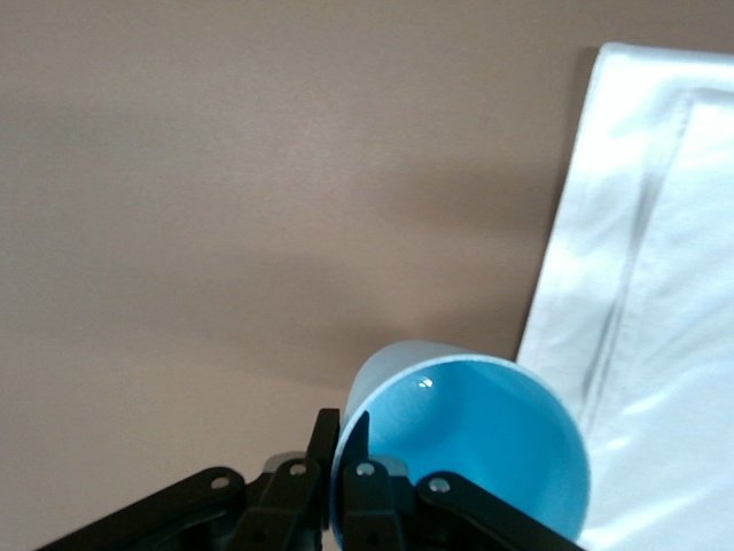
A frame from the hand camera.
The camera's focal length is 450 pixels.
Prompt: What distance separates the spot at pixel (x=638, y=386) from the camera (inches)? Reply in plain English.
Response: I'd estimate 9.6 inches.

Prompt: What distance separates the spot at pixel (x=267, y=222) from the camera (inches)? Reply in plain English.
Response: I'd estimate 9.9 inches.

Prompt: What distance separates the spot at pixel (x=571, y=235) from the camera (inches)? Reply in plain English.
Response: I'd estimate 9.1 inches.

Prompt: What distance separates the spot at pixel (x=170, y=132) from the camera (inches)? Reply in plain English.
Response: I'd estimate 9.7 inches.

